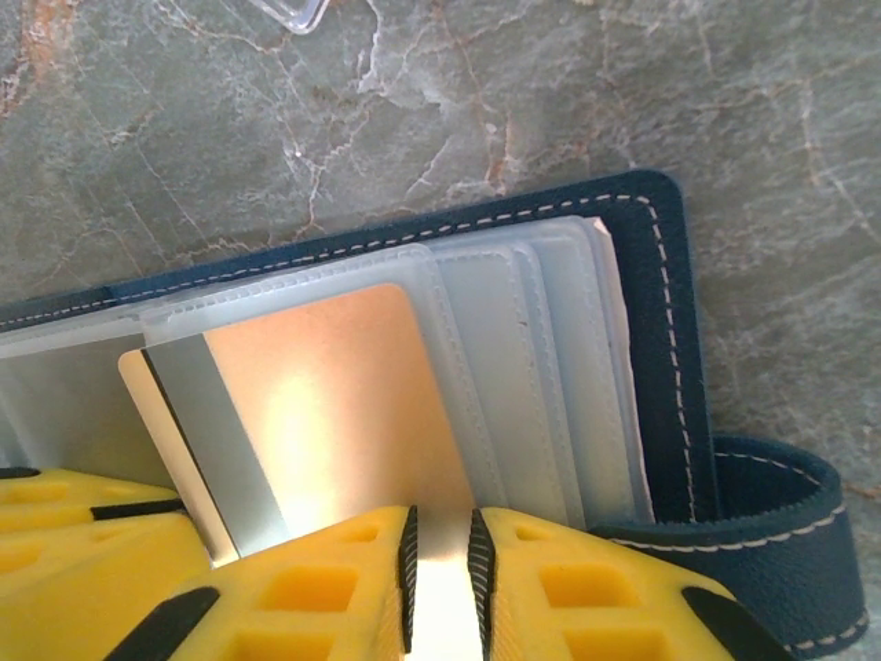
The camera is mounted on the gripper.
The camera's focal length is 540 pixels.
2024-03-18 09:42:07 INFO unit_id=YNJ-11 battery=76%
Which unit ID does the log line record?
The log line records the unit ID YNJ-11.

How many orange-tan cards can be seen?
Just one.

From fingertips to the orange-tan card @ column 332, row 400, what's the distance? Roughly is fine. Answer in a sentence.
From the end effector fingertips to the orange-tan card @ column 332, row 400 it is 3 centimetres.

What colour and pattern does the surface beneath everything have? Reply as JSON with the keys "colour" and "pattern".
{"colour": "grey-green", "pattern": "marbled with pale and brownish veins"}

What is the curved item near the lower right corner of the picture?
It is a dark blue strap with pale stitching along its edges.

